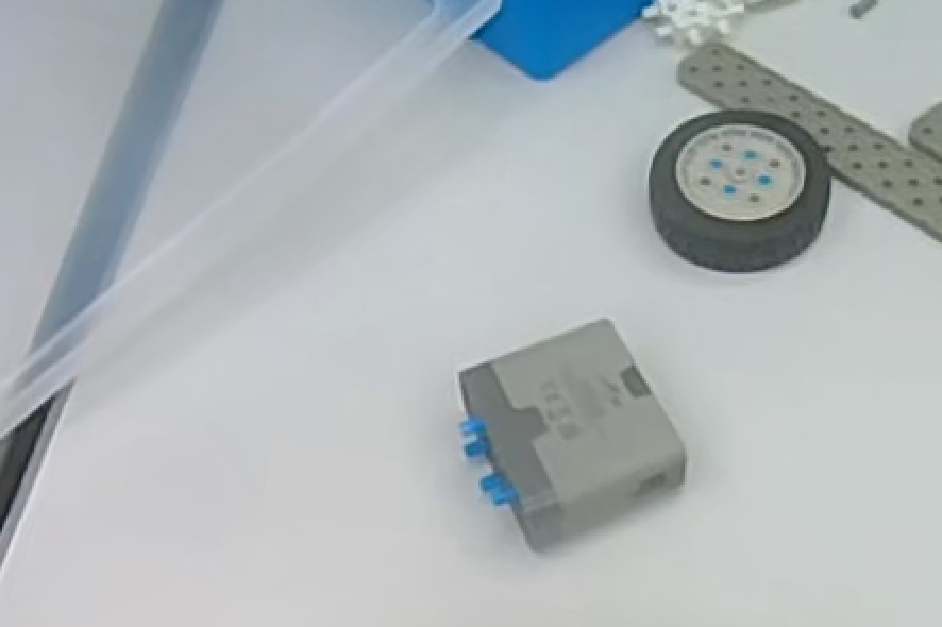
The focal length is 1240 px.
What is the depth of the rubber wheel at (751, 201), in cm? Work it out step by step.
Edges: (647, 191), (831, 191)
Real size ≈ 6.4 cm
Apparent size = 831 - 647 = 184 px
Depth = focal length * real size / apparent size = 1240 * 6.4 / 184 = 43.1 cm
